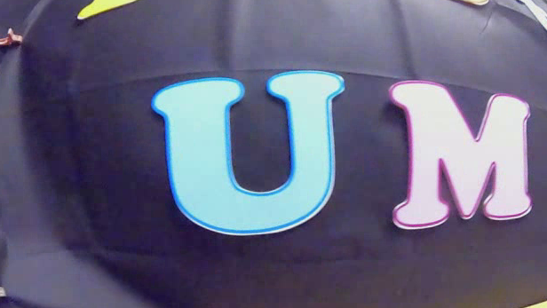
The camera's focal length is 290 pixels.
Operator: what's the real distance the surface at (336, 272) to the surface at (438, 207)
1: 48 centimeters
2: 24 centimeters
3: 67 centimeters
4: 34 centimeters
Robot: 2
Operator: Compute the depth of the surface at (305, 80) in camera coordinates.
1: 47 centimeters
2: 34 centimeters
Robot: 1
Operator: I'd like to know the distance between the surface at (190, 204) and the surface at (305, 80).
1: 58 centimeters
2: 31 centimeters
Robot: 2
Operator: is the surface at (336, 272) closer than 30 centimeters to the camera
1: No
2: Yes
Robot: 1
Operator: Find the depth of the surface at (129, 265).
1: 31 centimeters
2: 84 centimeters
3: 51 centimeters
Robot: 3
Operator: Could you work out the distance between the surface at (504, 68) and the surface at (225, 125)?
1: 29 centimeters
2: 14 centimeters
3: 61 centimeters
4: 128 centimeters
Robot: 3
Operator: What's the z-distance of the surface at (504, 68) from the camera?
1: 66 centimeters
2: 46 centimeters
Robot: 2
